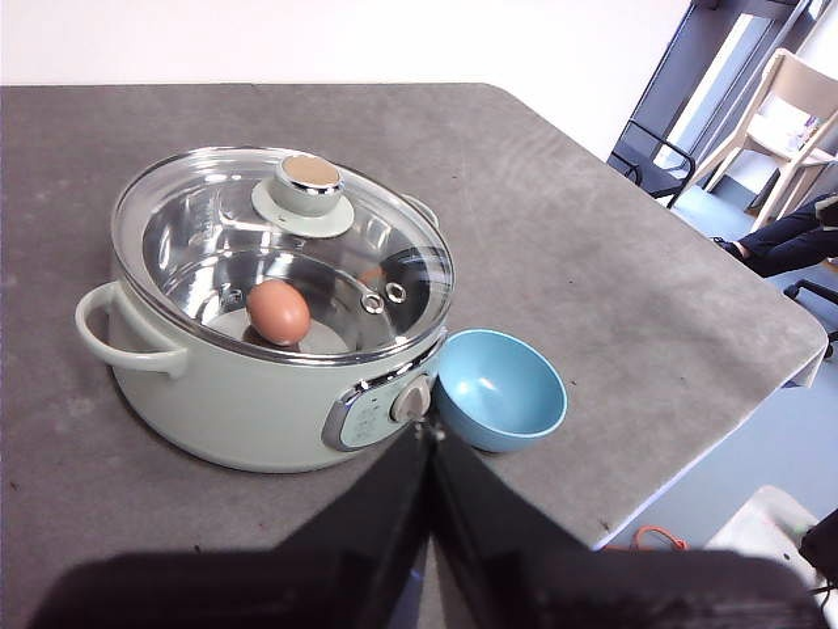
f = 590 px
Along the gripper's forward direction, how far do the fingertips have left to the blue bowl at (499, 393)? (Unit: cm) The blue bowl at (499, 393) is 37.5 centimeters ahead.
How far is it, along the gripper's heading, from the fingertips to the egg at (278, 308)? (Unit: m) Roughly 0.307 meters ahead of the tips.
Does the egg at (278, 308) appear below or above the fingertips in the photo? The egg at (278, 308) appears above the fingertips in the photo.
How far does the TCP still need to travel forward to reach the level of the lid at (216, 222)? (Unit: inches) 13.9 inches more.
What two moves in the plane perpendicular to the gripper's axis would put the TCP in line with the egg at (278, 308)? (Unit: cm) In the gripper frame, pointing the fingers straight at the egg at (278, 308) calls for a shift of 11.4 centimeters left and 8.0 centimeters down.
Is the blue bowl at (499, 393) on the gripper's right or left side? My answer: right.
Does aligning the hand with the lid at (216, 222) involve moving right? Nope.
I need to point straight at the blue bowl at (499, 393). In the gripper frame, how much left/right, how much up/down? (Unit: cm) It's 6.5 centimeters right and 18.9 centimeters down in the gripper's frame.
